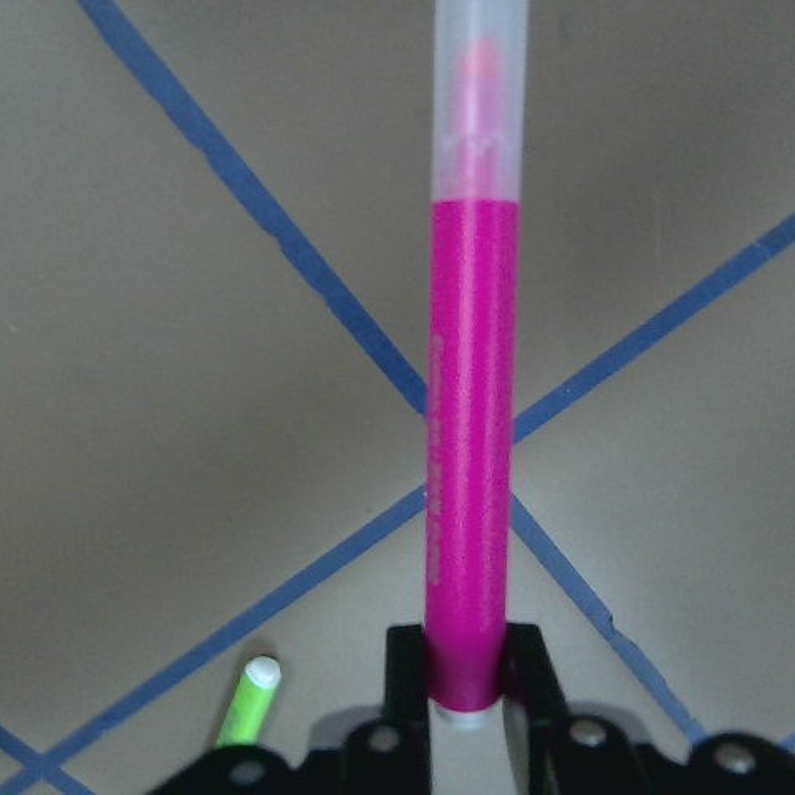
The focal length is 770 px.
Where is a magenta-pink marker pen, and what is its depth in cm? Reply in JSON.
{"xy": [481, 33], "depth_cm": 12.8}
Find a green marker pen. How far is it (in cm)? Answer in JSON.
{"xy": [254, 696], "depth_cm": 32.3}
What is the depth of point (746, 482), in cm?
32.5
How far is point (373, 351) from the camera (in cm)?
28.5
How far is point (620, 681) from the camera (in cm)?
36.2
